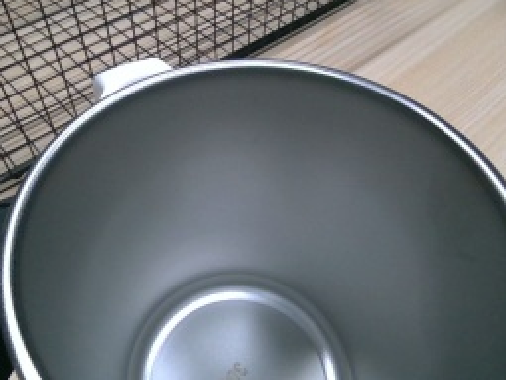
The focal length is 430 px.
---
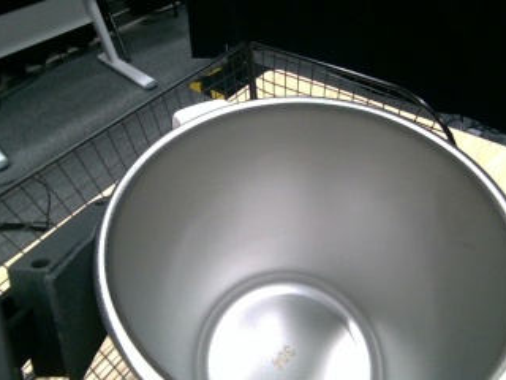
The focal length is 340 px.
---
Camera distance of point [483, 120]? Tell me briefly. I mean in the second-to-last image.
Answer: 25.0 cm from the camera.
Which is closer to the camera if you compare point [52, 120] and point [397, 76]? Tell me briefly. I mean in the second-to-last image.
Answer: Pretty sure it's point [52, 120].
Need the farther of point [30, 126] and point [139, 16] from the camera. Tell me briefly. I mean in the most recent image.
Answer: Farther: point [139, 16]
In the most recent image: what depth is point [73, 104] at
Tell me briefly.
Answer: Around 177.3 cm.
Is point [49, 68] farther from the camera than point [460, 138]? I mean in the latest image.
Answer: Yep.
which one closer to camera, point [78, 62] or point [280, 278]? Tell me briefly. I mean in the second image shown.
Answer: That's point [280, 278].
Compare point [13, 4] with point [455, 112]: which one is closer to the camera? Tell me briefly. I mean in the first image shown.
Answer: Should be point [455, 112].
